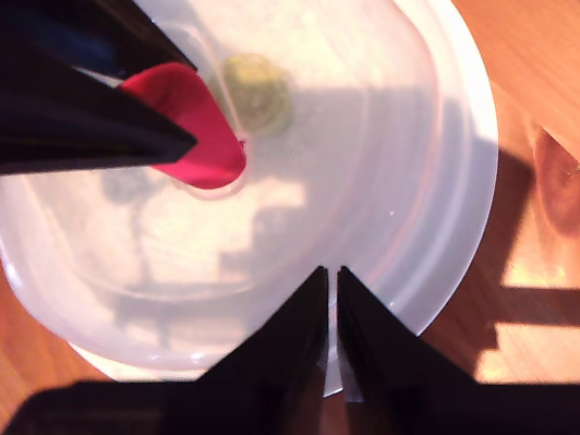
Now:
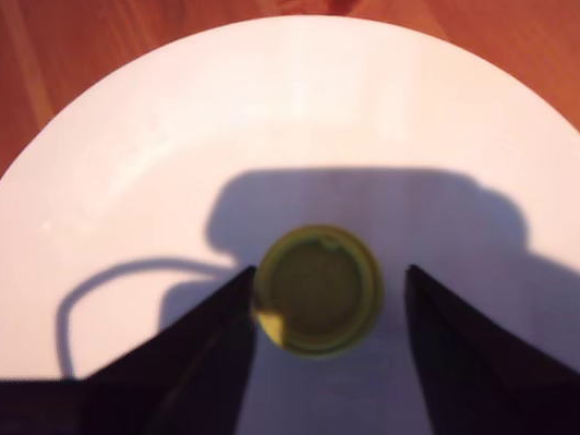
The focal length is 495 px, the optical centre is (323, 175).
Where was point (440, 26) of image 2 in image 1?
out of view
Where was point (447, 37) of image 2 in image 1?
out of view
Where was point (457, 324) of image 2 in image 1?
on the gripper
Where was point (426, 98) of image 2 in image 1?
out of view
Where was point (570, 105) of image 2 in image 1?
out of view
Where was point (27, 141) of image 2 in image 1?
hidden
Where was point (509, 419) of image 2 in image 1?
on the gripper
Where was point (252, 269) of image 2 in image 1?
on the gripper
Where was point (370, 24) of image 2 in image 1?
out of view
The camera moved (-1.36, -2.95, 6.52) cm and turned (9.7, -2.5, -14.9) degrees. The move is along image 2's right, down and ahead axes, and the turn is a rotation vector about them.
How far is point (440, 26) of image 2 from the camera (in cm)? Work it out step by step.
In image 1: out of view, so can't triangulate
Estimated depth ≈ 17.9 cm
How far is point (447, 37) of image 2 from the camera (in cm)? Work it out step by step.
In image 1: out of view, so can't triangulate
Estimated depth ≈ 17.7 cm
